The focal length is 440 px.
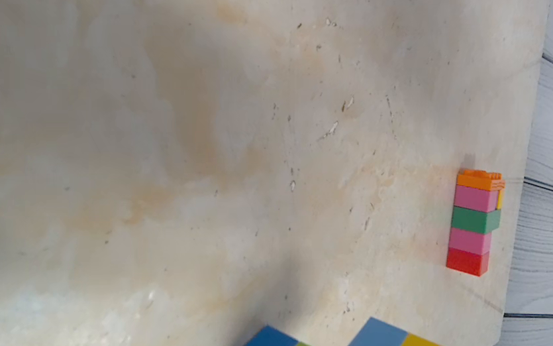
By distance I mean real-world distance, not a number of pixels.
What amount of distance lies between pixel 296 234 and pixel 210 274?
0.058 meters

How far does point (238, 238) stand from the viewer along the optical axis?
0.190m

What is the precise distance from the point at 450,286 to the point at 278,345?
31.2 centimetres

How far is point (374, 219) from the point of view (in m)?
0.296

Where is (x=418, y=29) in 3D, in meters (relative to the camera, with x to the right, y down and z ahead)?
(0.102, -0.096, 0.310)

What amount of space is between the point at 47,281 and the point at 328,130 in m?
0.150

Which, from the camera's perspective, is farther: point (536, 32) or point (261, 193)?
point (536, 32)

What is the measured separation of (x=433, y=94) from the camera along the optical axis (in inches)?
13.88

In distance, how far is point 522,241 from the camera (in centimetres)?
77.5

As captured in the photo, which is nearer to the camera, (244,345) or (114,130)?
(114,130)

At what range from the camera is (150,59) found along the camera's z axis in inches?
5.53

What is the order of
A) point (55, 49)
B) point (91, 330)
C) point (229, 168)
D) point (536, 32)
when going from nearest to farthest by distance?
point (55, 49) → point (91, 330) → point (229, 168) → point (536, 32)

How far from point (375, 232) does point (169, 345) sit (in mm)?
169

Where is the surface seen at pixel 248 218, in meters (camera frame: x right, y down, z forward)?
(-0.012, 0.018, 0.194)

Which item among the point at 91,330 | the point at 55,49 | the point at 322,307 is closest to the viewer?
the point at 55,49

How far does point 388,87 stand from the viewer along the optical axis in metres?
0.284

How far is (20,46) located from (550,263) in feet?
2.770

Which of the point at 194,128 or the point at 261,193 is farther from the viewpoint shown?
the point at 261,193

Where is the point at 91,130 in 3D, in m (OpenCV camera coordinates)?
(-0.054, -0.012, 0.129)

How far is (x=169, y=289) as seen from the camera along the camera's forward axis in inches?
6.46

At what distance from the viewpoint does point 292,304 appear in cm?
23.1

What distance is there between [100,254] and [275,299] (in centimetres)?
10.3

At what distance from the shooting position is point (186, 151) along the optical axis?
0.522 feet
